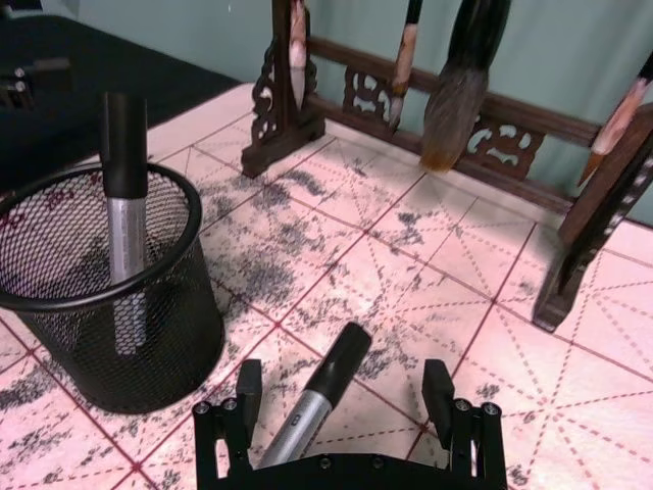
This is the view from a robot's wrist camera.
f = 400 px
<question>Measure how far pixel (599, 45) and pixel (293, 61) are from each other. (Unit: cm)</question>
<answer>21.8 cm</answer>
<question>Is pixel (441, 20) less than 20 cm from the camera? (Y/N)</question>
<answer>N</answer>
<question>Depth check: is pixel (599, 45) in front of pixel (633, 198) from the camera's point of view? (Y/N)</question>
<answer>N</answer>
<question>How much distance lies between pixel (633, 198) and pixel (582, 361), point to point, in cm?</question>
<answer>9.7 cm</answer>
<question>Where along the depth axis is pixel (293, 61), counting from the camera, in cm?</question>
<answer>29.3 cm</answer>
